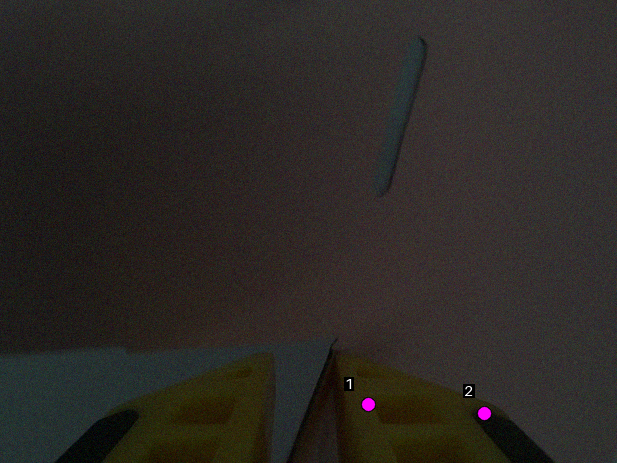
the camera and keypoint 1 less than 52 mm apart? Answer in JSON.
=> {"estimate": false}
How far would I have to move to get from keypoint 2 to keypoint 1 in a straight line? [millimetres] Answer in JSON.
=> {"estimate_mm": 20}
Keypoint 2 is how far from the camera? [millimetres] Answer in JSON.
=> {"estimate_mm": 64}
